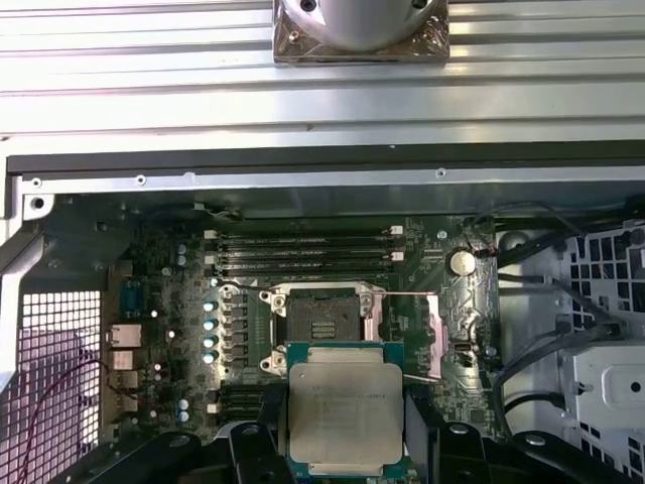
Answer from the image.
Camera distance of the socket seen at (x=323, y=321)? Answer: 0.322 m or so.
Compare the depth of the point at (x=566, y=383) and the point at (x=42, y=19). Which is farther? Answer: The point at (x=42, y=19) is the more distant one.
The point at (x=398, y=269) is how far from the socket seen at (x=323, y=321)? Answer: 0.074 m
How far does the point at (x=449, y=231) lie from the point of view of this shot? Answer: 0.329 m from the camera.
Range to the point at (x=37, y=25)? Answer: Close to 0.367 m.
